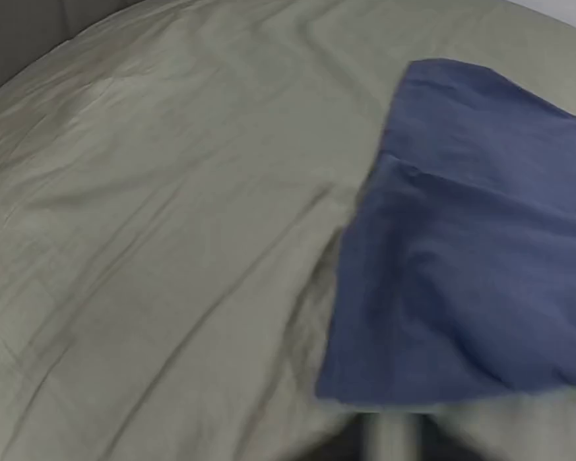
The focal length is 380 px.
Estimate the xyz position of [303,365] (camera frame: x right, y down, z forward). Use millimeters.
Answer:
(6, 63, 169)

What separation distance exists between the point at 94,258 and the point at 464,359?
0.22m

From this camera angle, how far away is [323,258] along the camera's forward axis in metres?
0.21

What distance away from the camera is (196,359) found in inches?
6.82

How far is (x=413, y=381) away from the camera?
15.5 cm

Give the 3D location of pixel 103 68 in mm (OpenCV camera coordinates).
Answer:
(-230, -189, 400)

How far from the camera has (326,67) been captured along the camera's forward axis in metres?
0.37

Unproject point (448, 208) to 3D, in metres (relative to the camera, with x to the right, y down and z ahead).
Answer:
(0.103, -0.015, 0.227)

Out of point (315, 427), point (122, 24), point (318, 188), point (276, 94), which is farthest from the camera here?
point (122, 24)

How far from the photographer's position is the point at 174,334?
18.2cm

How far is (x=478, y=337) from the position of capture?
164 mm

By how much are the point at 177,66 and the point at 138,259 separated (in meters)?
0.26

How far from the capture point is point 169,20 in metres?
0.50

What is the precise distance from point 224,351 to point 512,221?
19.5cm

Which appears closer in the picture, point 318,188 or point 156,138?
point 318,188

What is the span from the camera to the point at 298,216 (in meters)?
0.23

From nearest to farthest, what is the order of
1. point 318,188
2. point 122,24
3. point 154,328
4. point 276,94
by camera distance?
point 154,328
point 318,188
point 276,94
point 122,24

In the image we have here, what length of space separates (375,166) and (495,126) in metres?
0.14

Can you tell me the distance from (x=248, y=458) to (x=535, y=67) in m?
0.57

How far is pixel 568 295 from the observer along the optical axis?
0.576ft

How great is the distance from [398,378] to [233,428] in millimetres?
78

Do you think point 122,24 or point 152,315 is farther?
point 122,24

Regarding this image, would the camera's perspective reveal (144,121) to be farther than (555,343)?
Yes
